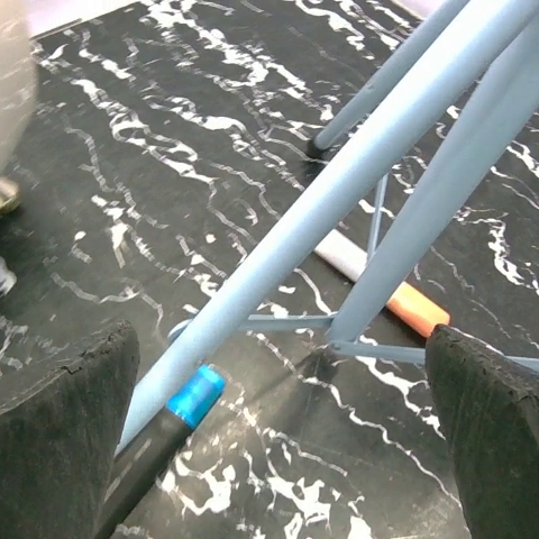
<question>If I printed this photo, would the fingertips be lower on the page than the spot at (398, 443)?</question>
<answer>no</answer>
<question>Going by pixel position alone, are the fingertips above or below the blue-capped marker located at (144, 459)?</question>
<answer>above</answer>
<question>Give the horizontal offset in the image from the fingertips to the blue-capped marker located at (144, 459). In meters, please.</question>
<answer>0.077 to the left</answer>
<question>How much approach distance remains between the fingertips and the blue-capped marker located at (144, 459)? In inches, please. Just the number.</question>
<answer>0.4</answer>
